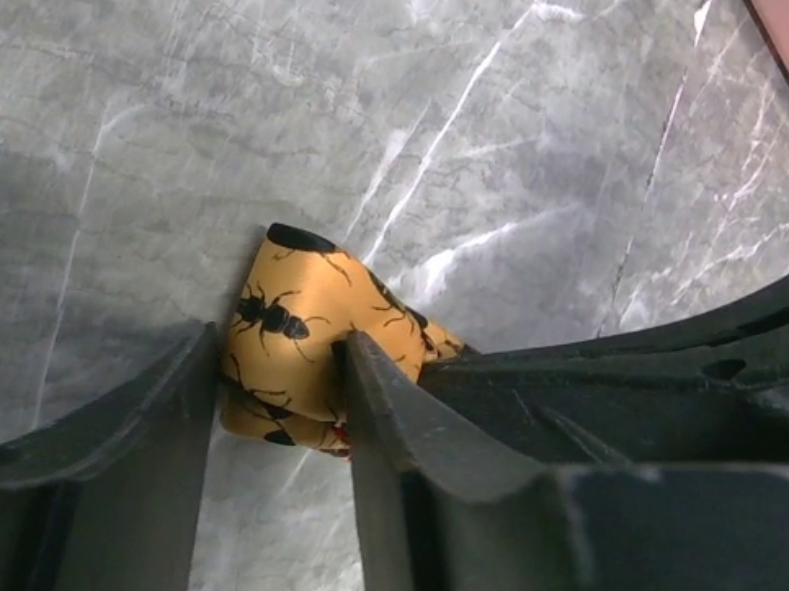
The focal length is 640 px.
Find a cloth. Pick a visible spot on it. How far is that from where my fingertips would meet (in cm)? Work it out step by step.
Where the fingertips would meet: pixel (279, 343), depth ~ 14.9 cm
Cloth: pixel (309, 294), depth ~ 14.2 cm
Forward = object depth - fingertip depth = 14.2 - 14.9 = -0.7 cm
Right of the fingertips ~ 0.7 cm
Down from the fingertips ~ -1.2 cm
Total distance = sqrt(forward**2 + right**2 + down**2) = sqrt((-0.7)**2 + 0.7**2 + (-1.2)**2) = 1.6 cm
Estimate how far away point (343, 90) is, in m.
0.168
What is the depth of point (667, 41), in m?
0.264
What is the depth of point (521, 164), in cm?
21.9
